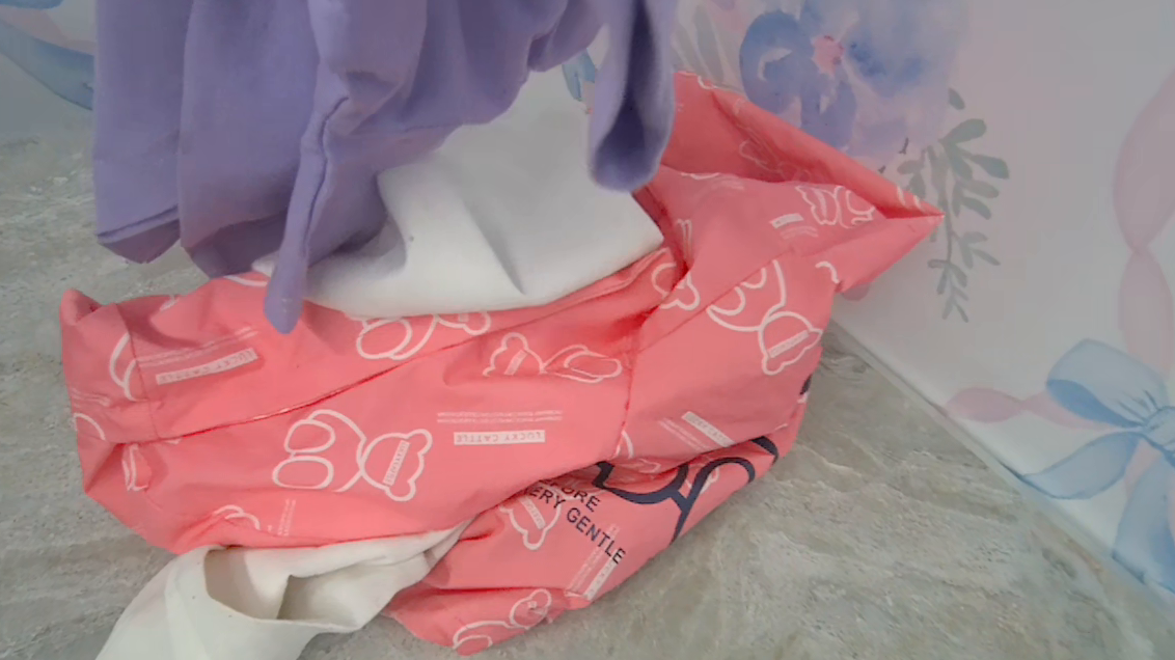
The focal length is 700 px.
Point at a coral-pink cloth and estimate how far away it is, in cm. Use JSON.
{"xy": [527, 423], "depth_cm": 32.5}
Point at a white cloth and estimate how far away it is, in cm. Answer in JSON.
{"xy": [216, 626], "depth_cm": 27.5}
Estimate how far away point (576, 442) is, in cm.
32.9
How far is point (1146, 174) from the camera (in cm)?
37.3
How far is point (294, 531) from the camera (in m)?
0.317
